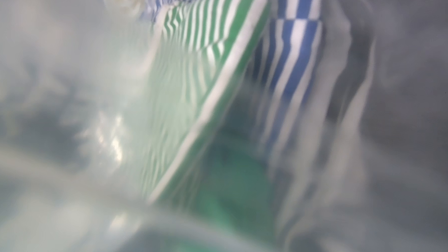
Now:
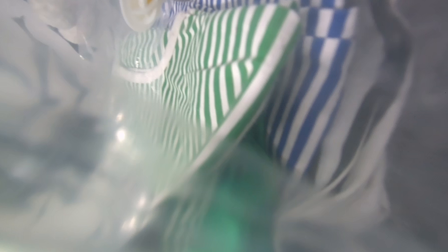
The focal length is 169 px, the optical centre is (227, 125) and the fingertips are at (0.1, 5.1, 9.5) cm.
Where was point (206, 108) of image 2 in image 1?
[187, 94]
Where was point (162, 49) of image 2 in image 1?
[148, 42]
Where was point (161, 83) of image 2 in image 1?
[149, 76]
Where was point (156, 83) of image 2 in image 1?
[144, 77]
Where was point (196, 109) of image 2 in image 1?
[180, 96]
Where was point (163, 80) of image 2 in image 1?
[150, 73]
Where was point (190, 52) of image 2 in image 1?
[174, 42]
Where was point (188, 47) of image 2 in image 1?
[172, 39]
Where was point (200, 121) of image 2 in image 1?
[183, 108]
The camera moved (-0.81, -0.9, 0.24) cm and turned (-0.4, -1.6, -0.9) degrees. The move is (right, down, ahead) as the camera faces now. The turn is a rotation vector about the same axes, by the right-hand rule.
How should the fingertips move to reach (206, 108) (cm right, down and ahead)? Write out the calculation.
Match in image 1: (187, 94)
Lens distortion: small
With the camera's turn undone = (187, 94) rotated by (0.4, 1.6, 0.9) degrees = (192, 92)
Parallax in y = 92 − 108 = -16 px
Pixels from centre = 92 − 125 = -33 px
Depth = (focal length × move down − pixels from centre × move ahead) / parallax = (169 × (-0.9) − (-33) × 0.24) / (-16) = (-152.1 − (-7.92)) / (-16) = -144.18 / (-16) = 9.0 cm
Right of the camera = (x − centre x) × depth / focal length = (206 − 227) × 9.0 / 169 = -1.1 cm
Down from the camera = (y − centre y) × depth / focal length = (108 − 125) × 9.0 / 169 = -0.9 cm
From the fingertips = (right, down, depth) − fingertips = (-1.1, -0.9, 9.0) − (0.1, 5.1, 9.5) = (-1.2, -6.0, -0.5) cm
Between the fingers? no
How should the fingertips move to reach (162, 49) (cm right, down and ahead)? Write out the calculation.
Match in image 1: (148, 42)
Lens distortion: small, but non-square pixels can throw off triangulation
Estimated depth ≈ 15.1 cm
Right of the camera ≈ -5.8 cm
Down from the camera ≈ -6.4 cm
From the fingertips = (right, down, depth) − fingertips = (-5.8, -6.4, 15.1) − (0.1, 5.1, 9.5) = (-5.9, -11.5, 5.6) cm
Between the fingers? no
